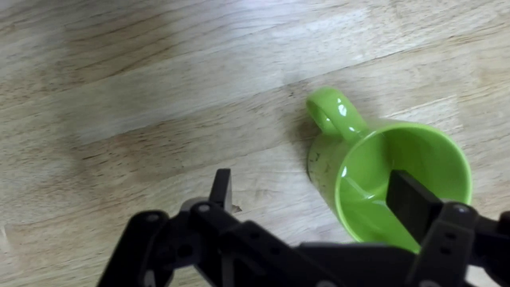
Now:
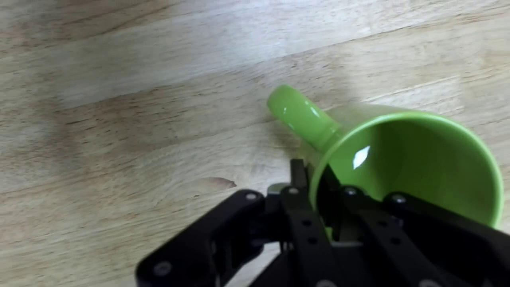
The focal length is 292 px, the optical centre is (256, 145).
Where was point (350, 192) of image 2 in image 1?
on the gripper
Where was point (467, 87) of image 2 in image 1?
[465, 106]
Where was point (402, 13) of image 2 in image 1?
[394, 39]
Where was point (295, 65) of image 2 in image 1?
[291, 94]
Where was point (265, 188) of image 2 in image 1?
[269, 212]
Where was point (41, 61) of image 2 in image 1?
[58, 103]
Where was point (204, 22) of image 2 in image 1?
[204, 59]
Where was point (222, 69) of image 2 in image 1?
[223, 102]
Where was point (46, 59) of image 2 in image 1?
[63, 101]
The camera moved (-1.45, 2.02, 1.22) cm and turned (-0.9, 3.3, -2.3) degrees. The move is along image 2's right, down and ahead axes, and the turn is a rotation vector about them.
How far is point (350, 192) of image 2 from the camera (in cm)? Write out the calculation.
In image 1: it moves with the camera, so can't triangulate
Depth: about 12.7 cm
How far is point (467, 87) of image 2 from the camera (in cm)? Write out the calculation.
In image 1: (465, 106)
Lens distortion: small
Without the rotation = (465, 106) rotated by (0.9, -3.3, 2.3) degrees = (442, 111)
Disparity in x = 442 - 467 = -25 px
Pixels from centre = 442 - 256 = 186 px
Depth = (focal length * move right - pixels from centre * move ahead) / disparity = (292 * (-1.45) - 186 * 1.22) / (-25) = (-423.4 - 226.92) / (-25) = -650.32 / (-25) = 26.0 cm
